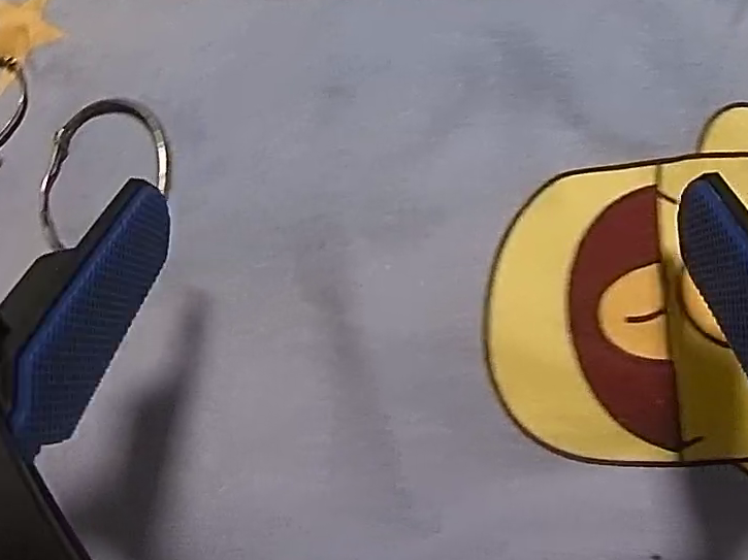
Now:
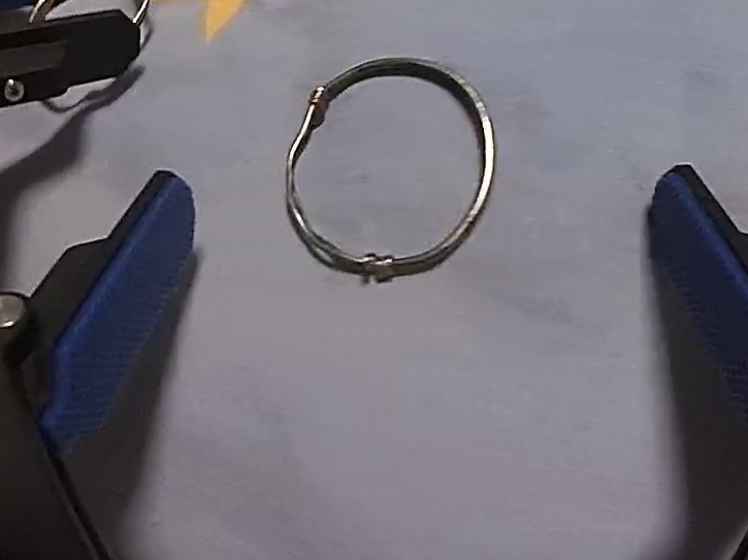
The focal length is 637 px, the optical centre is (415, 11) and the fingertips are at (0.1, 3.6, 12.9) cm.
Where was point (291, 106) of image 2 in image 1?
[47, 147]
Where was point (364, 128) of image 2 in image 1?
[94, 158]
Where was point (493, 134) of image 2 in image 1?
[167, 157]
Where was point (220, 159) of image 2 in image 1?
[8, 197]
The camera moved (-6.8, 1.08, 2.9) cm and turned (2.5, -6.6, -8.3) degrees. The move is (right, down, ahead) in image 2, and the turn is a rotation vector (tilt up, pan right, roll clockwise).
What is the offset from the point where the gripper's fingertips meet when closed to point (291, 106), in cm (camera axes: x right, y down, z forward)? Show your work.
In image 1: (47, 147)
Lens distortion: too large to triangulate
Estimated depth ≈ 14.8 cm
Right of the camera ≈ -3.0 cm
Down from the camera ≈ 2.3 cm
Offset = (right, down, depth) − fingertips = (-3.0, 2.3, 14.8) − (0.1, 3.6, 12.9) = (-3.1, -1.3, 1.9) cm
Would closing now pinch that exact spot? no
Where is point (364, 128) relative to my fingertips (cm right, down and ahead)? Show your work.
In image 1: (94, 158)
Lens distortion: too large to triangulate
Estimated depth ≈ 14.0 cm
Right of the camera = (x − centre x) × depth / focal length = (364 − 415) × 14.0 / 637 = -1.1 cm
Down from the camera = (y − centre y) × depth / focal length = (128 − 11) × 14.0 / 637 = 2.6 cm
Offset = (right, down, depth) − fingertips = (-1.1, 2.6, 14.0) − (0.1, 3.6, 12.9) = (-1.2, -1.0, 1.1) cm
Would closing now pinch that exact spot? maybe
